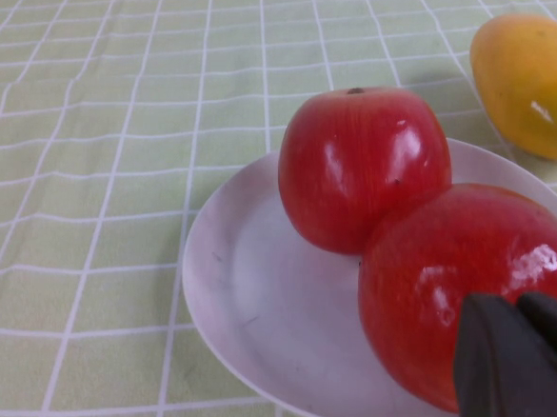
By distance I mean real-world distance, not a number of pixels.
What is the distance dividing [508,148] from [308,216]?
165 mm

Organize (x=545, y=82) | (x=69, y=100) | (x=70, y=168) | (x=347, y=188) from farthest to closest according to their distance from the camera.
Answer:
1. (x=69, y=100)
2. (x=70, y=168)
3. (x=545, y=82)
4. (x=347, y=188)

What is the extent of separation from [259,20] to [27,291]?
32.4cm

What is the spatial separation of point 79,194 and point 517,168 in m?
0.246

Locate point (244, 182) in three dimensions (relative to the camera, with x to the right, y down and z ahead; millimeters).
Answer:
(-19, -14, 315)

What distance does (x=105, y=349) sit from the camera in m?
0.260

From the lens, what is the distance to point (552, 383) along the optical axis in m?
0.077

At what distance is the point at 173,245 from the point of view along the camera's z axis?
1.005ft

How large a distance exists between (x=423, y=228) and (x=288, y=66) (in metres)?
0.280

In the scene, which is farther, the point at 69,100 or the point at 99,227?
the point at 69,100

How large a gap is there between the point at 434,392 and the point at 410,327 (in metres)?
0.025

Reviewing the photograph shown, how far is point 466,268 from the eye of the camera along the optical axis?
0.180m

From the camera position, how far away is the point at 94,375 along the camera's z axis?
0.250 metres

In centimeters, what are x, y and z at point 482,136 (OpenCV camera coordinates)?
(12.7, -4.5, 35.9)

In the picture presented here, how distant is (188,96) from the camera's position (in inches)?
16.63

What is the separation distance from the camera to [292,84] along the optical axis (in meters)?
0.425

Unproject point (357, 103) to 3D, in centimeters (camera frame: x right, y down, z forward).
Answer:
(3.3, -4.4, 24.2)

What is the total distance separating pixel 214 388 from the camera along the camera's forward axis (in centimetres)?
24.1

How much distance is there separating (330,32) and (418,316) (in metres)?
0.351

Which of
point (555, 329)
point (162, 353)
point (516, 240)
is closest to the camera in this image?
point (555, 329)

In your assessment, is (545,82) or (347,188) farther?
(545,82)

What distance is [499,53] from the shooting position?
1.097 feet

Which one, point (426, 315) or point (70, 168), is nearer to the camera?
point (426, 315)
